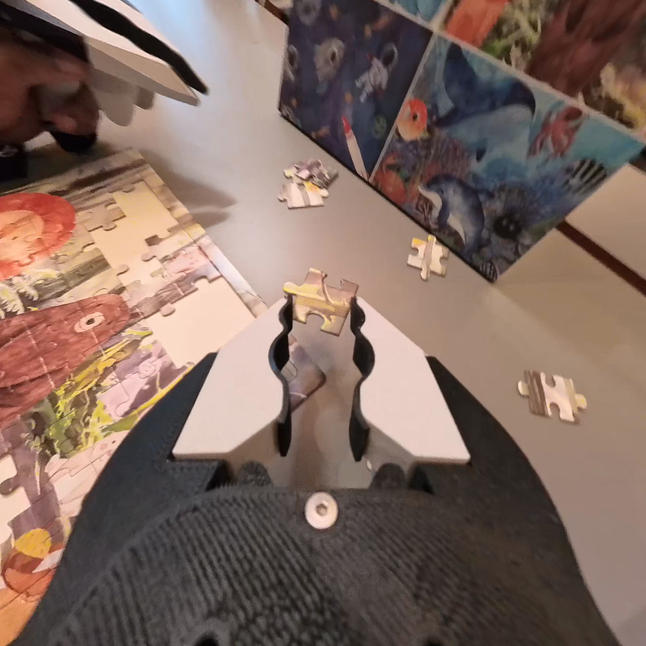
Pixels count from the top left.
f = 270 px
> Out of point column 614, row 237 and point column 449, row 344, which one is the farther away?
Point column 614, row 237.
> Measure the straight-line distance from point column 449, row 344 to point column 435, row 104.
18.5 cm.
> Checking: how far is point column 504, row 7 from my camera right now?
16.4 cm.
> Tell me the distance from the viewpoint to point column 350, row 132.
26.4 cm.
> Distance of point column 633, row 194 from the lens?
30.3 cm.
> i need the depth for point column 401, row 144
23.8 cm.
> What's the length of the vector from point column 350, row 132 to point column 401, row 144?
5.8 cm.
